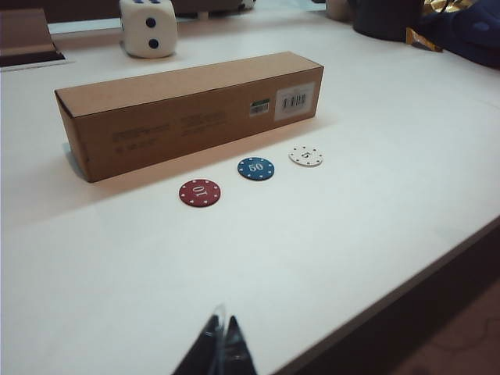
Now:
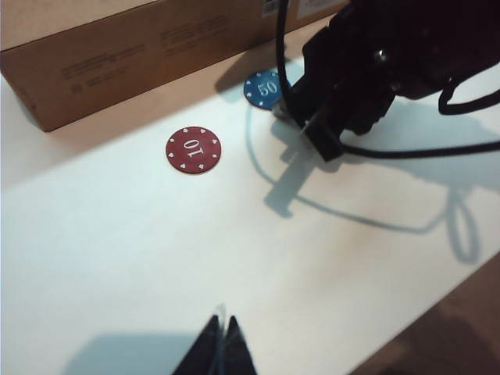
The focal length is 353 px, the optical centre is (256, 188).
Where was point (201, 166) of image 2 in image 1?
[205, 202]
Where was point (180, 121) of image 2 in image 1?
[190, 176]
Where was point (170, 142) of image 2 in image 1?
[182, 188]
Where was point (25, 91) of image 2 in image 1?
[85, 147]
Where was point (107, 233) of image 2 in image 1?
[132, 242]
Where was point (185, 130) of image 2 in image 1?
[194, 181]
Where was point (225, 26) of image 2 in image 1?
[224, 119]
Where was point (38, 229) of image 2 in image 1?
[78, 239]
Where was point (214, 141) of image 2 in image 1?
[215, 187]
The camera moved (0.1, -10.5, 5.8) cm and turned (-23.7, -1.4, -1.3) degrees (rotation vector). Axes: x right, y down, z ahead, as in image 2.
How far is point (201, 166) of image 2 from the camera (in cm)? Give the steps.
Same point in image 1: (205, 202)
Lens distortion: small
Corrected for the turn = (205, 202) rotated by (23.7, 1.4, 1.3) degrees = (212, 48)
Disparity in y = 48 - 166 = -118 px
Pixels from centre = 48 - 188 = -140 px
Depth = (focal length * move down - pixels from centre * move ahead) / disparity = (353 * (-10.5) - (-140) * 5.8) / (-118) = (-3706.5 - (-812)) / (-118) = -2894.5 / (-118) = 24.5 cm
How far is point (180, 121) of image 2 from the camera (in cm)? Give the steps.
Same point in image 1: (190, 176)
Lens distortion: small
Corrected for the turn = (190, 176) rotated by (23.7, 1.4, 1.3) degrees = (194, 17)
Disparity in y = 17 - 121 = -104 px
Pixels from centre = 17 - 188 = -171 px
Depth = (focal length * move down - pixels from centre * move ahead) / disparity = (353 * (-10.5) - (-171) * 5.8) / (-104) = (-3706.5 - (-991.8)) / (-104) = -2714.7 / (-104) = 26.1 cm
